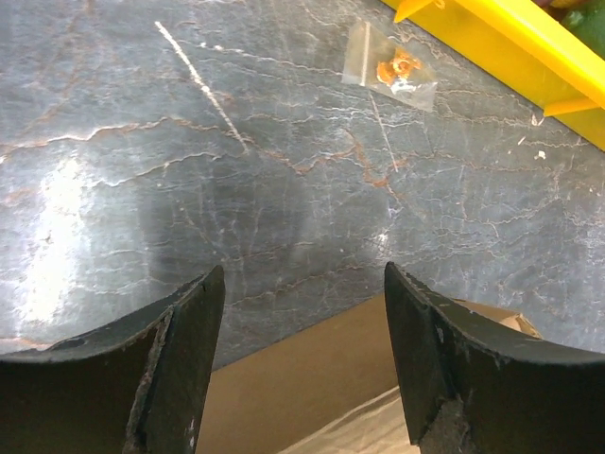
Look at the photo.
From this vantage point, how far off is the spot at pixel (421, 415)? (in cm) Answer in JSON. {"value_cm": 10.2}
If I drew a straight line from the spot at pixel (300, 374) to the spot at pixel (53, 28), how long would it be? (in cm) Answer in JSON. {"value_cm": 17.6}
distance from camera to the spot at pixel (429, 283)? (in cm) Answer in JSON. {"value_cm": 24.0}
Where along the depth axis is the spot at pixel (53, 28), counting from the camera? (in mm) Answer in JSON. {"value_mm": 150}
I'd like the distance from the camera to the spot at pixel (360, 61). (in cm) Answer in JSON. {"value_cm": 18.8}
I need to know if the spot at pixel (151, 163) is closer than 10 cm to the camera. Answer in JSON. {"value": false}
